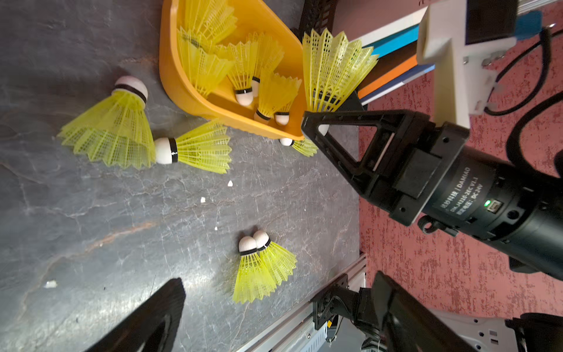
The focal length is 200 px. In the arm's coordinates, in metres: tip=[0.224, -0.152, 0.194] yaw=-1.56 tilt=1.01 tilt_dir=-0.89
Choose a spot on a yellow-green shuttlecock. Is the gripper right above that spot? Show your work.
Yellow-green shuttlecock: pixel (280, 260)
Going straight down, the gripper lands at: (144, 234)
Gap right in the picture ≈ 0.179 m
Gap up in the picture ≈ -0.061 m
Picture right, in the arm's axes = (cos(yaw), sin(yaw)) = (cos(-1.56), sin(-1.56)) = (0.011, -1.000)
Picture up, in the arm's axes = (-sin(yaw), cos(yaw)) = (1.000, 0.011)
Move = gap right × picture right + gap up × picture up = 0.179 × (0.011, -1.000) + (-0.061) × (1.000, 0.011) = (-0.059, -0.180) m
Target = tip + move = (0.224, -0.152) + (-0.059, -0.180) = (0.165, -0.332) m
Length of the move = √((-0.059)² + (-0.180)²) = 0.189 m
Lined up (within 0.02 m)? 0.189 ≥ 0.02, so no
